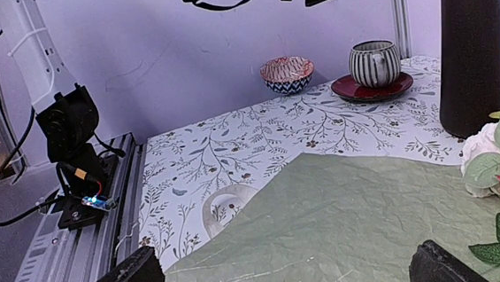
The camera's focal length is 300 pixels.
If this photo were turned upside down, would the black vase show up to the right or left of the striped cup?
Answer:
left
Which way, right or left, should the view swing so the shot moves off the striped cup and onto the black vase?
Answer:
right
